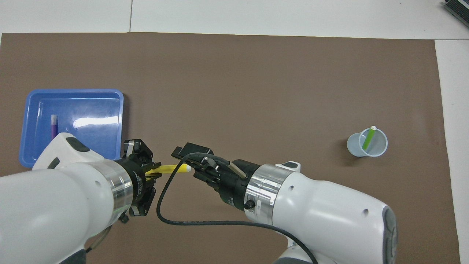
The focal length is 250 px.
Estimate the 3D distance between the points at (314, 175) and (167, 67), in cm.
64.9
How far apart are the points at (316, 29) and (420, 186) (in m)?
0.66
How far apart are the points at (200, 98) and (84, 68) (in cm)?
43.8
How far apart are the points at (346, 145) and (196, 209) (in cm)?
56.5
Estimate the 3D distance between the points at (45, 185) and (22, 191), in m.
0.02
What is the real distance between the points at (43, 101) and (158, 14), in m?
0.52
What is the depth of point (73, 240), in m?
0.23
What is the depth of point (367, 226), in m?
0.27
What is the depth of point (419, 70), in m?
0.93
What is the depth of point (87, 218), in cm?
24.5
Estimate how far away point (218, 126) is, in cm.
88.8
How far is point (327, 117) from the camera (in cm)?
89.6
